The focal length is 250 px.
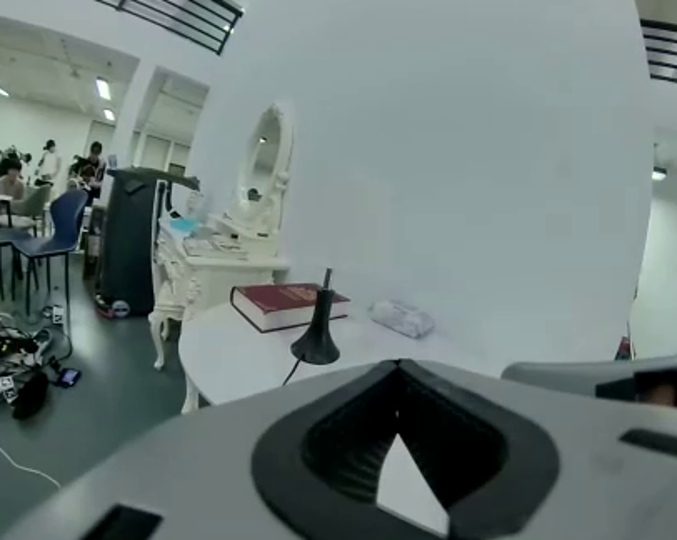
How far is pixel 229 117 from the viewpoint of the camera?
1.94 m

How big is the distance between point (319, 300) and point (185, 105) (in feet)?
15.98

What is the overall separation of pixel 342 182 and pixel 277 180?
444 millimetres

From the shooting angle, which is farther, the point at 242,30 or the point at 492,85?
the point at 242,30

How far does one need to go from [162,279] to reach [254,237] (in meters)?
0.90

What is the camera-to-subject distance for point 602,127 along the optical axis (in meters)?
0.37

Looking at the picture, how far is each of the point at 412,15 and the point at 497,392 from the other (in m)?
1.34

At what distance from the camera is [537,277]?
1.732 ft

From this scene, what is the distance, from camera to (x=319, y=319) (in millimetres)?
497

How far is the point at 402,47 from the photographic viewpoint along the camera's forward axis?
77.8 cm

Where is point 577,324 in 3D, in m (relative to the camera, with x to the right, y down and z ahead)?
(0.587, 0.159, 0.461)

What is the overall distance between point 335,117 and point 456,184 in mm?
672

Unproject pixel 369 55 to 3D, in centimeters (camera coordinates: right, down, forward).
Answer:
(10.0, -95.9, 89.4)

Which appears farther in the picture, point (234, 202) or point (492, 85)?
point (234, 202)

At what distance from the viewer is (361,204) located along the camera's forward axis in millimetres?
922

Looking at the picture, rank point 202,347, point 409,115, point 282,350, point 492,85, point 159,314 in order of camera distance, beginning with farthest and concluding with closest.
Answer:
point 159,314 → point 409,115 → point 492,85 → point 282,350 → point 202,347

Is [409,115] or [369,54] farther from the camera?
[369,54]

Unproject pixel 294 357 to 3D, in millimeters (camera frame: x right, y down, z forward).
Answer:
(-86, 167, 483)

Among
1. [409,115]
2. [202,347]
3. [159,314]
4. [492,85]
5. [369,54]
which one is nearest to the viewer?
[202,347]

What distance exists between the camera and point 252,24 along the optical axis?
6.546 ft

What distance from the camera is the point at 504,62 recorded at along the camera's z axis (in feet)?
1.72

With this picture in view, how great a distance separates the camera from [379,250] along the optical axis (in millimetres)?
865

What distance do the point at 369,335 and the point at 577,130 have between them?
796mm
